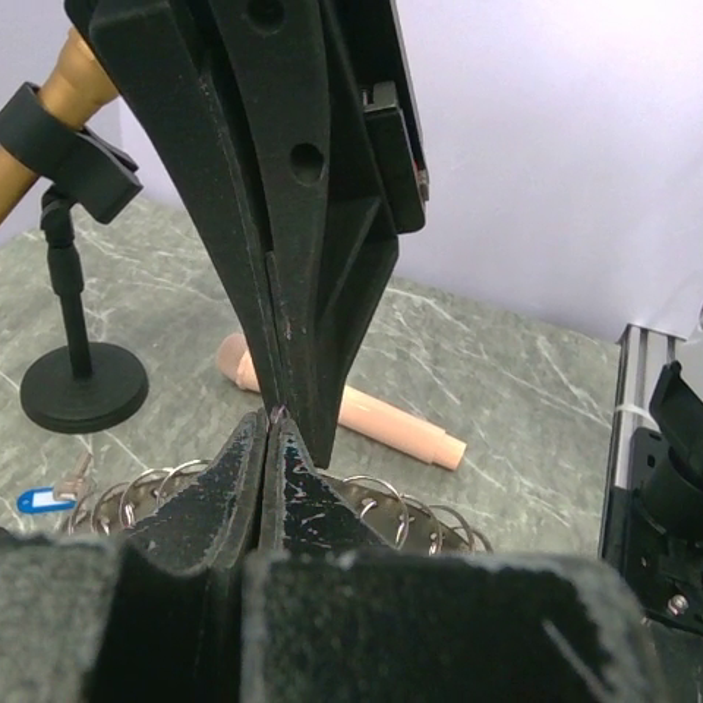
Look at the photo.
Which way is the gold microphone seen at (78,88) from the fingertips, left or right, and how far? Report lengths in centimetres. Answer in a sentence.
With respect to the gripper tips, the lateral displacement of the gold microphone seen at (78,88) is 13.8 centimetres left.
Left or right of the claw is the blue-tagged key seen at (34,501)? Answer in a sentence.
To bring the tool in line with the blue-tagged key seen at (34,501), nudge it left.
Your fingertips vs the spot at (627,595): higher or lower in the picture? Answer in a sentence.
In the picture, the fingertips appear higher than the spot at (627,595).
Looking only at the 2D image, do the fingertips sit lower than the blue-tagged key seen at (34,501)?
No.
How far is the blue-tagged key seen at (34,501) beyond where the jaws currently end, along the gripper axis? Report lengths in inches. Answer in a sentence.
Along where the gripper points, the separation between its tips and the blue-tagged key seen at (34,501) is 5.2 inches.
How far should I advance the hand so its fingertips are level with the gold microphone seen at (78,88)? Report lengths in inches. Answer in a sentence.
For the fingertips to be even with the gold microphone seen at (78,88), the arm must advance 12.0 inches.
